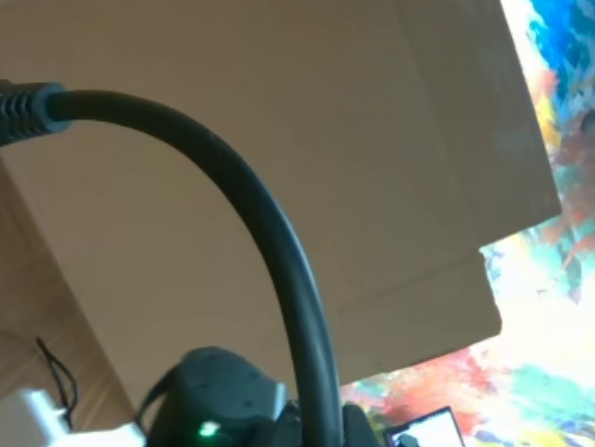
With point (196, 415) as zero, what's the depth of point (511, 270)?
[A] 412.4 cm
[B] 291.2 cm
[C] 145.2 cm
[D] 205.7 cm
[D] 205.7 cm

With point (417, 21) as zero, what's the depth of point (557, 257)?
[A] 289.5 cm
[B] 153.6 cm
[B] 153.6 cm

With point (349, 31) as zero, what's the depth of point (113, 403)?
[A] 6.8 cm
[B] 14.5 cm
[C] 3.2 cm
[B] 14.5 cm

How far are point (511, 270) and point (417, 21) from each other?
[A] 855.8 cm
[B] 394.1 cm
[C] 83.6 cm
[D] 181.5 cm
[D] 181.5 cm

Is point (162, 196) in excess of 30 cm from the lens?
[A] Yes
[B] No
[A] Yes

